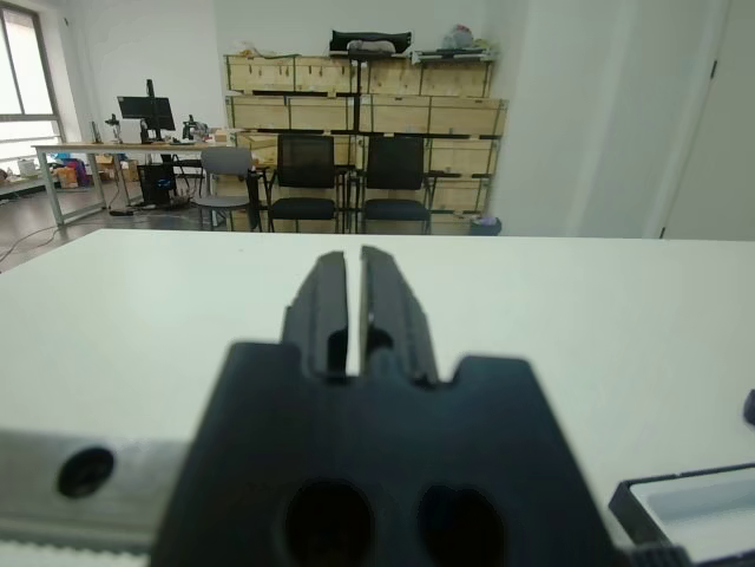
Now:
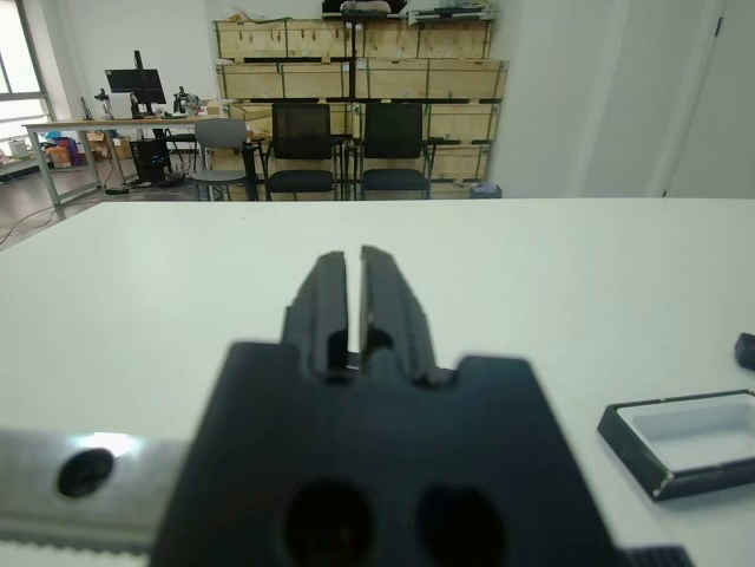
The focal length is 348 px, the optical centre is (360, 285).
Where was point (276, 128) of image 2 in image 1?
[281, 157]
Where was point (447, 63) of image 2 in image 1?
[448, 100]
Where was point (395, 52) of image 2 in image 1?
[399, 89]
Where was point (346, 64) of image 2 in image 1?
[351, 99]
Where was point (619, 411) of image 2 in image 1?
[633, 488]
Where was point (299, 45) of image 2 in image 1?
[306, 80]
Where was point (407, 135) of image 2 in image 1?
[408, 167]
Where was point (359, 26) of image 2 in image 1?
[364, 64]
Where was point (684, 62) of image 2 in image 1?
[681, 103]
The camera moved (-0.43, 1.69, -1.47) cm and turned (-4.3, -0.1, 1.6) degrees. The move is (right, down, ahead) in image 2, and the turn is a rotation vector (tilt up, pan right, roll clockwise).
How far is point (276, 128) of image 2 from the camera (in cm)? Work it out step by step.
Match in image 1: (281, 157)
Lens distortion: small
With the camera's turn undone = (281, 157) rotated by (4.3, 0.1, -1.6) degrees = (275, 129)
Disparity in x = 275 - 276 = -1 px, too small to triangulate
Depth ≈ 268.0 cm
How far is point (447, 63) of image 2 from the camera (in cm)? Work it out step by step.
Match in image 1: (448, 100)
Lens distortion: small
With the camera's turn undone = (448, 100) rotated by (4.3, 0.1, -1.6) degrees = (447, 62)
Disparity in y = 62 - 63 = -1 px, too small to triangulate
Depth ≈ 277.2 cm
